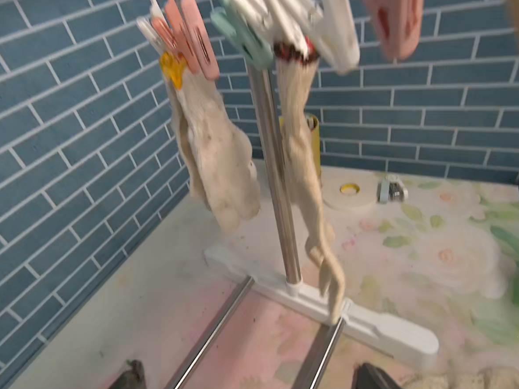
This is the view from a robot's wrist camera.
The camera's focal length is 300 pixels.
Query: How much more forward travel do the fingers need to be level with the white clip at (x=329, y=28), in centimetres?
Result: 14.2 centimetres in the pointing direction.
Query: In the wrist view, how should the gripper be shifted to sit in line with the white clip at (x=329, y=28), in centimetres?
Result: Roughly 4.7 centimetres right and 9.6 centimetres up.
